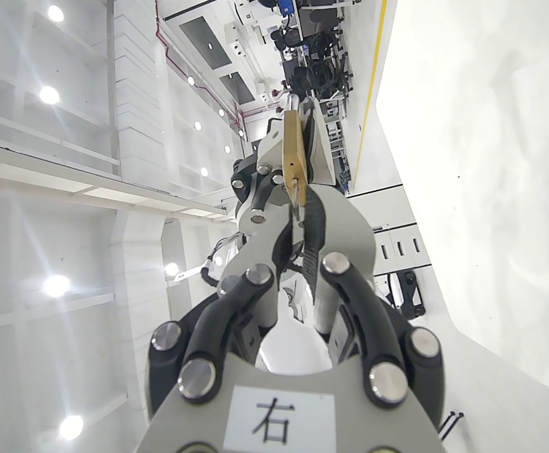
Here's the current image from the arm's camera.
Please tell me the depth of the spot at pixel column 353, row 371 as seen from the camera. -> The spot at pixel column 353, row 371 sits about 7.4 cm away.
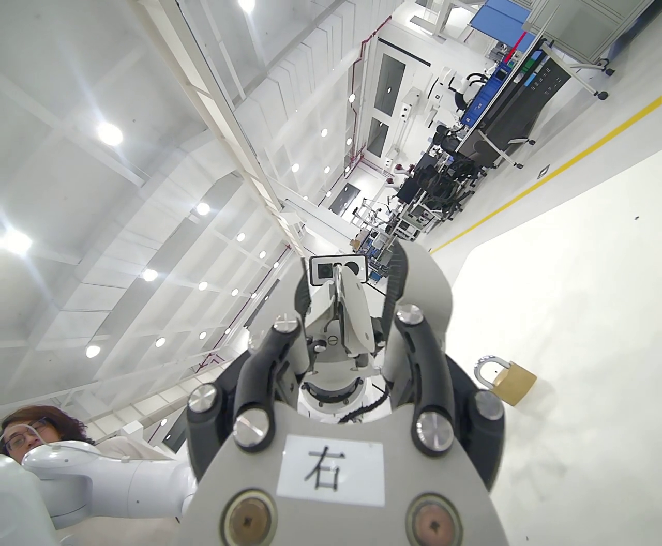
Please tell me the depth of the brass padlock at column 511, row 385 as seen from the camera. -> The brass padlock at column 511, row 385 sits about 28.0 cm away.
